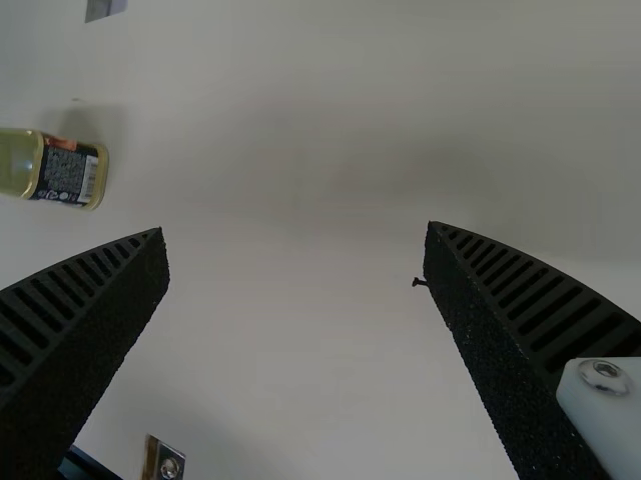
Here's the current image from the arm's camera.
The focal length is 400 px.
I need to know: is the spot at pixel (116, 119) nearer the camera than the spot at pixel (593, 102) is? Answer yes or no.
No
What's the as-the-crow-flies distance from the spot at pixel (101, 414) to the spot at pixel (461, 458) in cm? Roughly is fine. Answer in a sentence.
Measured in 3D, the distance from the spot at pixel (101, 414) to the spot at pixel (461, 458) is 26 cm.
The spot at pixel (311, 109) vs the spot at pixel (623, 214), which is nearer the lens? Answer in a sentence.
Weighing the spot at pixel (311, 109) against the spot at pixel (623, 214) for camera distance, the nearer is the spot at pixel (623, 214).
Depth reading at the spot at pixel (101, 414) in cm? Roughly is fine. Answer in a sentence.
The spot at pixel (101, 414) appears at a camera distance of 29 cm.
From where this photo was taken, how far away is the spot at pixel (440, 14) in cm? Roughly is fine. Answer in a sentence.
The camera sees the spot at pixel (440, 14) at a depth of 18 cm.
